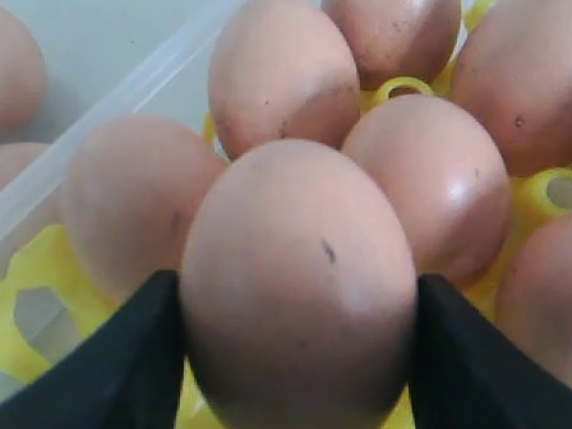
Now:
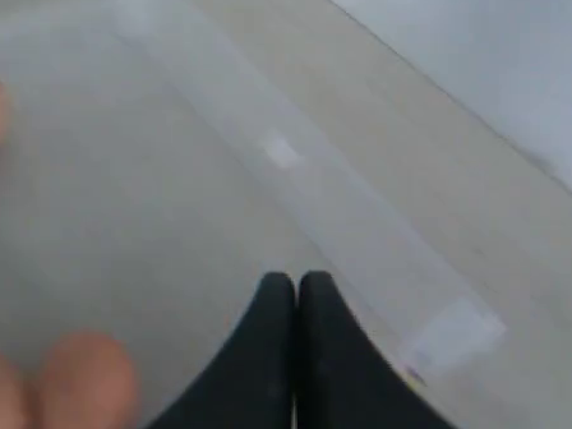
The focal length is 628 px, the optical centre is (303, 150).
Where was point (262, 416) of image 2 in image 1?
on the gripper
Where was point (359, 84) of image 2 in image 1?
out of view
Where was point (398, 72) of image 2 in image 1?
out of view
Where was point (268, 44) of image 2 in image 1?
out of view
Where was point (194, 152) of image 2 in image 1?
out of view
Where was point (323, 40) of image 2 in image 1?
out of view
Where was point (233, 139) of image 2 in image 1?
out of view
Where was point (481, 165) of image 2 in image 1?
out of view
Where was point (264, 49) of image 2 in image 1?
out of view
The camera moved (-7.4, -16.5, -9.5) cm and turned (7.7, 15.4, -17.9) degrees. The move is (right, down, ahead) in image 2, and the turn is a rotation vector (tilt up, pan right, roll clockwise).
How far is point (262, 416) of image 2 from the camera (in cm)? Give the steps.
Same point in image 1: it moves with the camera, so can't triangulate
Estimated depth ≈ 7.2 cm
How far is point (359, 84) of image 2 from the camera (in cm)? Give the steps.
Same point in image 1: out of view, so can't triangulate
Estimated depth ≈ 53.6 cm
